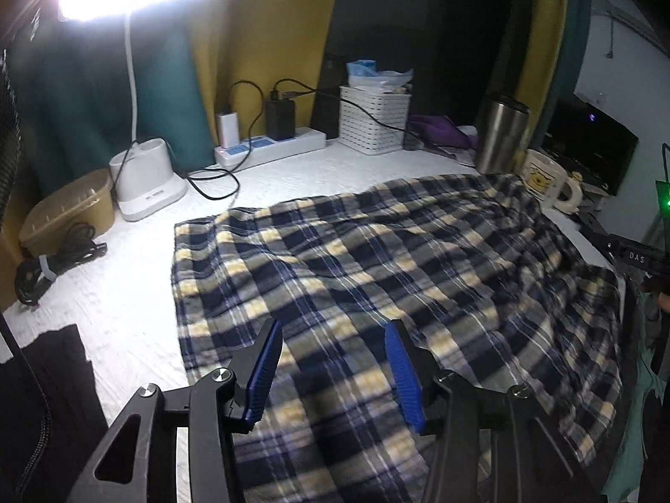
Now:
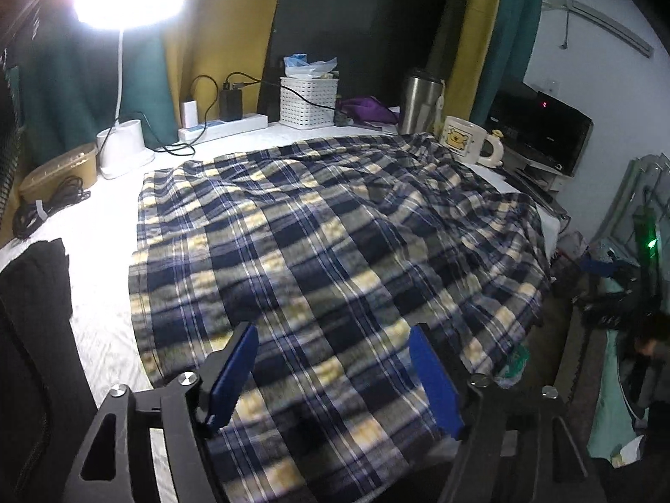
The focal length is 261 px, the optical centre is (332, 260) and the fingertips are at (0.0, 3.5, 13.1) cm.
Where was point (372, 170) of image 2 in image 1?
[473, 241]
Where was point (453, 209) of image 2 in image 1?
[557, 305]
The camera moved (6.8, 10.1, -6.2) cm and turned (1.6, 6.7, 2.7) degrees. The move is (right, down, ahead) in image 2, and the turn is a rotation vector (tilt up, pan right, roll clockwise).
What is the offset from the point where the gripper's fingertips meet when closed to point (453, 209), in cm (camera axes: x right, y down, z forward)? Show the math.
Match in image 1: (557, 305)
Lens distortion: too large to triangulate
Depth by eye ≈ 27.5 cm
Right of the camera ≈ 14.0 cm
Down from the camera ≈ -5.9 cm
From the fingertips = (right, down, depth) - fingertips = (14.0, -5.9, 27.5) - (0.0, 3.5, 13.1) = (14.0, -9.4, 14.4) cm
Would closing now pinch that exact spot? no
